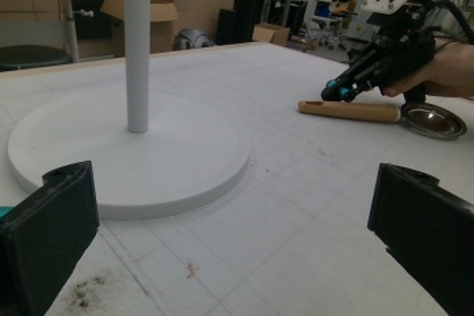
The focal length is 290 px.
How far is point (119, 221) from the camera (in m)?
0.186
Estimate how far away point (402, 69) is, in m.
0.339
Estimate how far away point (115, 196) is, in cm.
19.0
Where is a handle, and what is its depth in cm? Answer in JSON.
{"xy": [356, 111], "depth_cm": 36.4}
